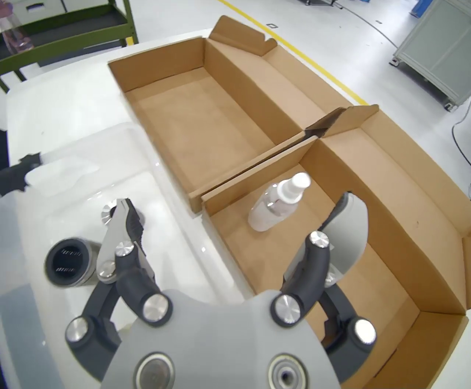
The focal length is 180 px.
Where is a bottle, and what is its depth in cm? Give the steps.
Pixel: (280, 199)
Opposite edges: (267, 188), (291, 213)
Size in the image = √((291 - 267)² + (213 - 188)²) = 35 px
Physical size ≈ 3.7 cm
Distance = focal length × physical size / size in the image = 180 × 3.7 / 35 = 19.0 cm
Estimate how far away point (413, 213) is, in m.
0.261
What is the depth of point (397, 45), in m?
2.064
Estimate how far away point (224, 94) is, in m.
0.389
